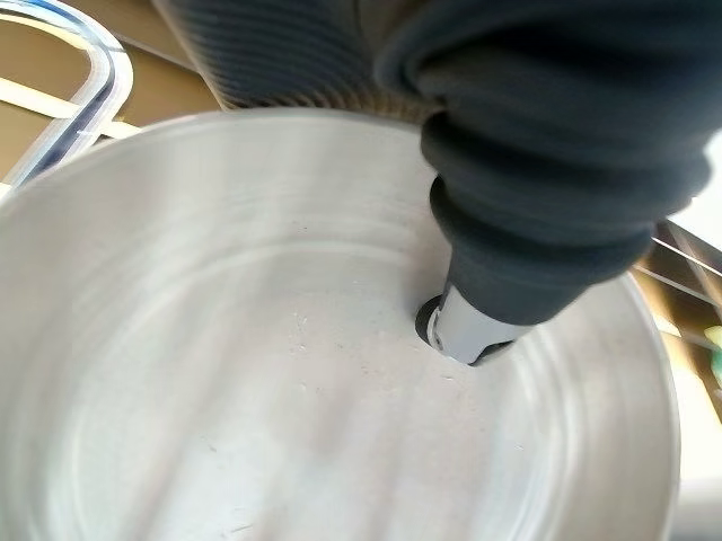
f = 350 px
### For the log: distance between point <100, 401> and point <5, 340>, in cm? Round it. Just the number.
3

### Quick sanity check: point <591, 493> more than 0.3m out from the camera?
No

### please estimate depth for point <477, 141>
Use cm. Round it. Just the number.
6

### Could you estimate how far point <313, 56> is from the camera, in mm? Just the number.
77

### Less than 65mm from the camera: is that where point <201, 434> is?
No

